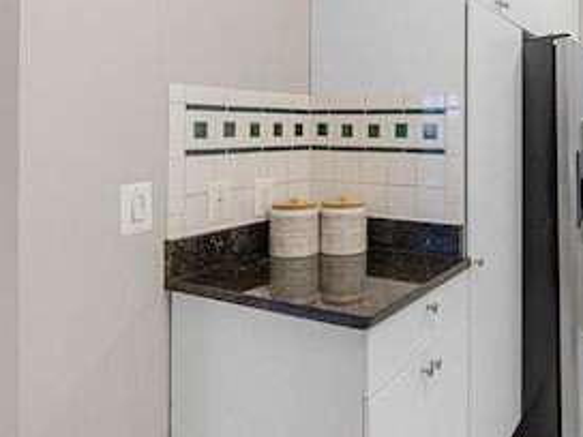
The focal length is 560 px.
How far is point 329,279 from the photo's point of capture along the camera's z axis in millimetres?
1573

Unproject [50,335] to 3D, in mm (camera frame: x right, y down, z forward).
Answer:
(-490, 232, 1403)

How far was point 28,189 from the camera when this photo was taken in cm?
131

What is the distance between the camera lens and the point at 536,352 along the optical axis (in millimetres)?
2135

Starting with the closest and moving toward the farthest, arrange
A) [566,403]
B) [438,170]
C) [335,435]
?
[335,435] → [438,170] → [566,403]

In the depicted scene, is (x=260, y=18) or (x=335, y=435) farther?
(x=260, y=18)

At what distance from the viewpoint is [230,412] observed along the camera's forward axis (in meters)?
1.57

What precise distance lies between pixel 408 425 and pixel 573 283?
0.94 meters

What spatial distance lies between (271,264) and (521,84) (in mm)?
1156

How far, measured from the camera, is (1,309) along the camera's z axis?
138 centimetres

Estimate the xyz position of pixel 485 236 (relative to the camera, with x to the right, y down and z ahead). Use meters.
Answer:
(0.64, 0.06, 1.80)

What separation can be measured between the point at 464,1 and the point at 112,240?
3.81 feet

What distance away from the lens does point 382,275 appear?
1.59m

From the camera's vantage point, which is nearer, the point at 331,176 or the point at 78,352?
the point at 78,352

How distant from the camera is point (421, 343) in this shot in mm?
1504

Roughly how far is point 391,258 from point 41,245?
94 centimetres

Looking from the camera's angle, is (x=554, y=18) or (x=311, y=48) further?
(x=554, y=18)

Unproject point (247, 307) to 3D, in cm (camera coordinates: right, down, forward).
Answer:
(-9, 20, 148)

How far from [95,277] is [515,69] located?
1.52m

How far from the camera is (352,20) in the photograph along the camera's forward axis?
183 cm

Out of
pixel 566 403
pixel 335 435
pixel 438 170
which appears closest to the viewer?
pixel 335 435

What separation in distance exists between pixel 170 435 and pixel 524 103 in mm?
1583

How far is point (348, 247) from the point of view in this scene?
1.78 metres
